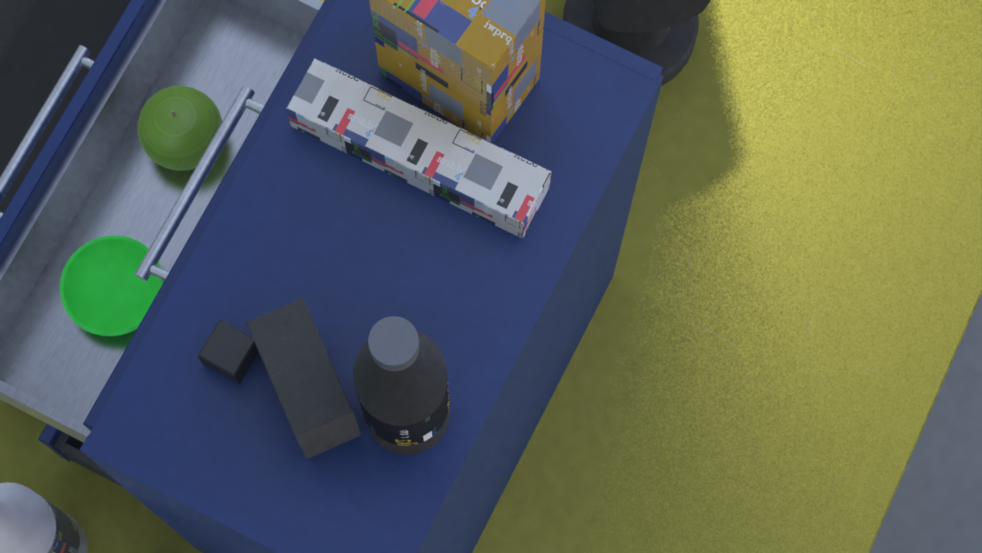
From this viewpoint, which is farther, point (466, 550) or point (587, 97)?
point (466, 550)

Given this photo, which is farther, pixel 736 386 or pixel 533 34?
pixel 736 386

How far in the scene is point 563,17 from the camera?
6.760ft

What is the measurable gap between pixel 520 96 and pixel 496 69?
0.131 metres

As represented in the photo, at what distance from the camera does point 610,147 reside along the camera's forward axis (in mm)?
1443

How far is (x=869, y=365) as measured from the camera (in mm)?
1999

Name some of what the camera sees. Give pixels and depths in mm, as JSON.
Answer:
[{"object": "bottle", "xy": [402, 387], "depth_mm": 1219}, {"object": "block", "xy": [229, 351], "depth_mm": 1371}]

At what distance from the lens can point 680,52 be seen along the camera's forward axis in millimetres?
2047

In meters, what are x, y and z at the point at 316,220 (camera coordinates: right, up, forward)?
(-0.127, 0.041, 1.428)

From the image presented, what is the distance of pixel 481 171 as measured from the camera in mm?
1396

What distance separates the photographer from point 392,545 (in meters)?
1.367

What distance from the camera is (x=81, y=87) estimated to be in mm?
1589

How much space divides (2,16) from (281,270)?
109.8 cm

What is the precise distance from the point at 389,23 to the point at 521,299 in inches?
8.79

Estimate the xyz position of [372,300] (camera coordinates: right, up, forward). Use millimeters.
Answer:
(-85, -17, 1412)

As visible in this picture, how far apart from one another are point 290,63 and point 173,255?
259mm

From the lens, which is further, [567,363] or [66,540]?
[567,363]

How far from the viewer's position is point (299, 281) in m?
1.416
